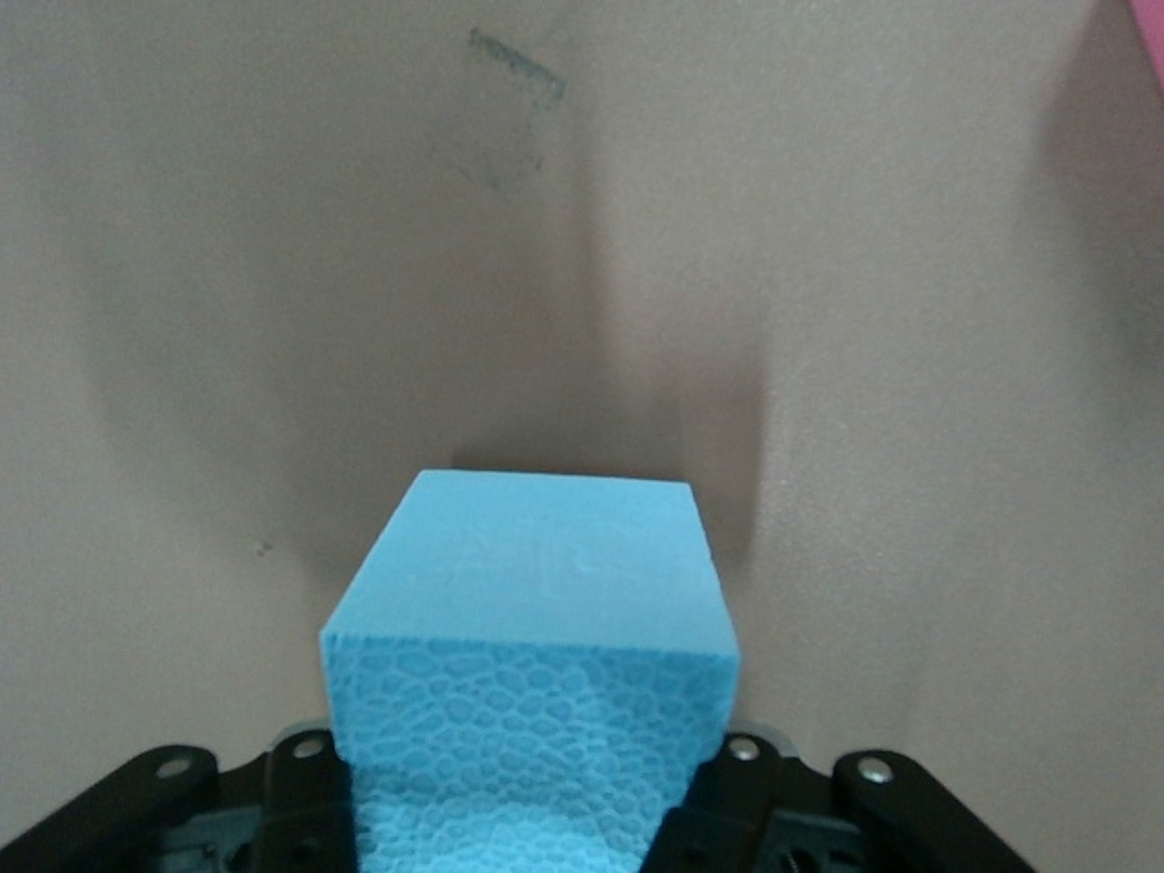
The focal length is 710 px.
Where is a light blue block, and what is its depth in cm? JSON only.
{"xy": [531, 655], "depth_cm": 9.8}
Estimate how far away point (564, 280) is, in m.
0.143
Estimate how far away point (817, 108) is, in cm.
13.1
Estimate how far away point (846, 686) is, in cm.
17.2
